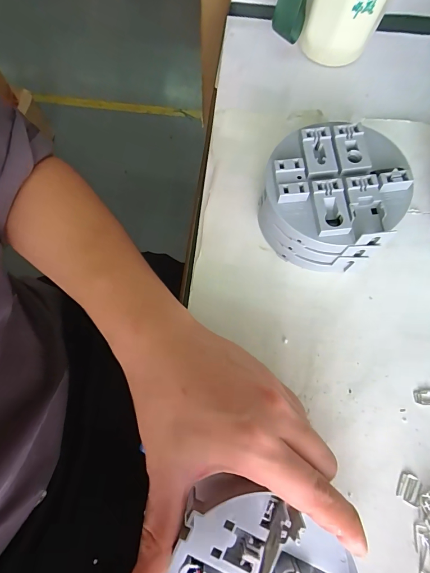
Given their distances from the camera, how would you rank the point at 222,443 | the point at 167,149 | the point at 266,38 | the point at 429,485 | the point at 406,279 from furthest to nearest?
1. the point at 167,149
2. the point at 266,38
3. the point at 406,279
4. the point at 429,485
5. the point at 222,443

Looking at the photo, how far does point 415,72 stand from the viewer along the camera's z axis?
0.982ft

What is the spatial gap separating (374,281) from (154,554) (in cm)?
23.3

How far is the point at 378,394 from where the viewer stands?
23.6 cm

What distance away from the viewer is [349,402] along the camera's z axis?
23.4 cm

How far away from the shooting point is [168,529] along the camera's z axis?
17.2 cm

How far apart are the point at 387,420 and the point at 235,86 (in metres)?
0.33

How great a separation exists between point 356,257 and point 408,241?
0.220ft

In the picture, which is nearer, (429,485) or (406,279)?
(429,485)

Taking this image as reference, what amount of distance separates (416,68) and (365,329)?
0.24 m

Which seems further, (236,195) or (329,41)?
(329,41)

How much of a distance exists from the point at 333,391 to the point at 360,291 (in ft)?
0.27

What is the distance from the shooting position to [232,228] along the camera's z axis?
27.6cm

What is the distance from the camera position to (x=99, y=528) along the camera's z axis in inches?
15.88

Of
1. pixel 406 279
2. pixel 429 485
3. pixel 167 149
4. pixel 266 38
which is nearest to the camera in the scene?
pixel 429 485

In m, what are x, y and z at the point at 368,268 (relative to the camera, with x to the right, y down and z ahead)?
(0.124, -0.014, 0.266)

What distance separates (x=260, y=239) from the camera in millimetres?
274

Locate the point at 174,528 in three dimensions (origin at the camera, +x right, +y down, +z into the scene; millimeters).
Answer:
(-21, 127, 173)

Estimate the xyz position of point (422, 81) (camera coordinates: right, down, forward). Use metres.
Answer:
(0.191, -0.189, 0.304)

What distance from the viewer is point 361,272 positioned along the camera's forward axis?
266mm

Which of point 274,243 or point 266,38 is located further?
point 266,38

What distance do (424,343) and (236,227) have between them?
0.17 meters

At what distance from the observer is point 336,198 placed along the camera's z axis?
9.03 inches
